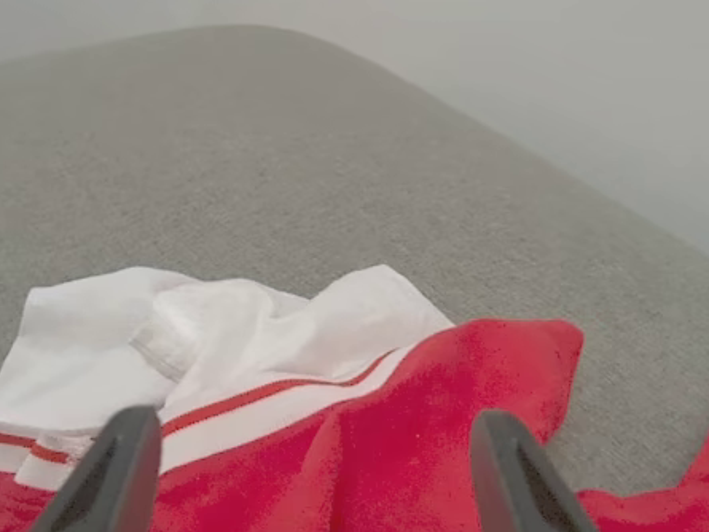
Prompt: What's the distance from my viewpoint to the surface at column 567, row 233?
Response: That's 17.3 in.

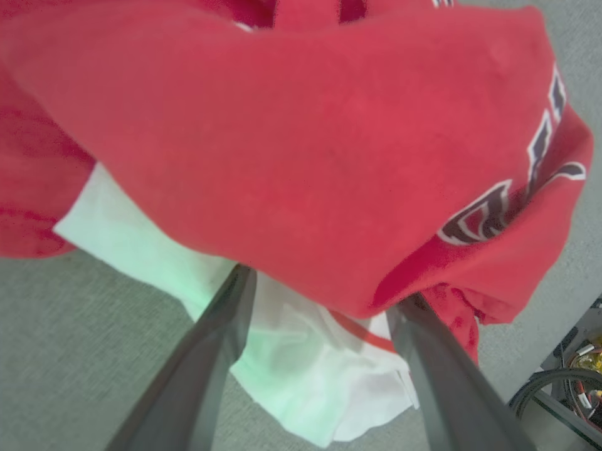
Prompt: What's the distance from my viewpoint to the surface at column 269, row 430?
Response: That's 5.8 in.

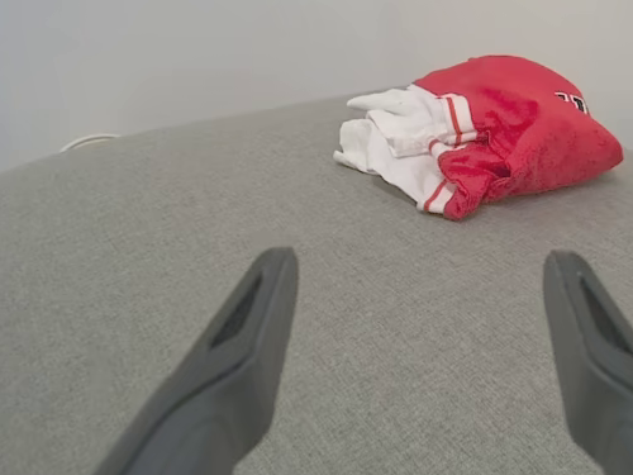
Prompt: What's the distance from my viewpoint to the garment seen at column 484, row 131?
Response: That's 15.9 in.

